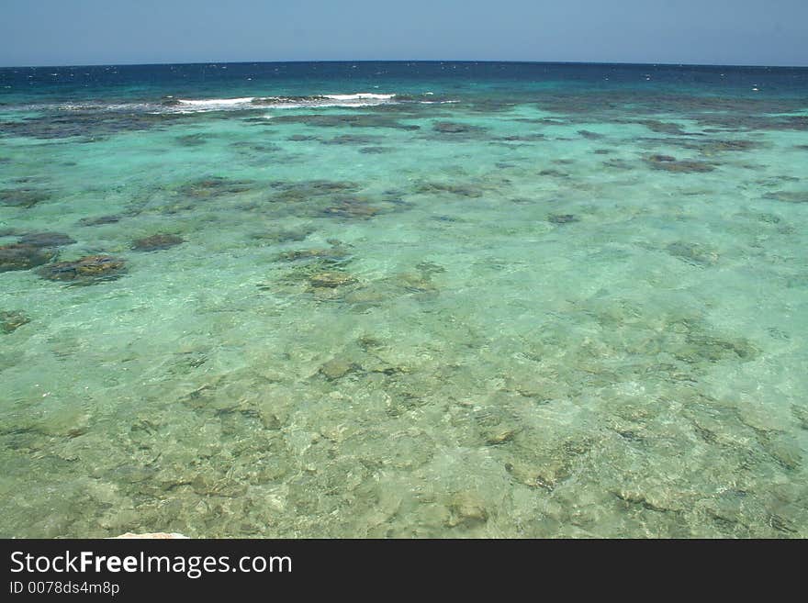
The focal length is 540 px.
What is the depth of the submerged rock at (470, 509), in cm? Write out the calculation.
Edge pixels: (447, 510), (488, 510)
Real size ≈ 28.9 cm
Apparent size = 488 - 447 = 41 px
Distance from the camera = focal length · real size / apparent size = 540 · 28.9 / 41 = 380.6 cm
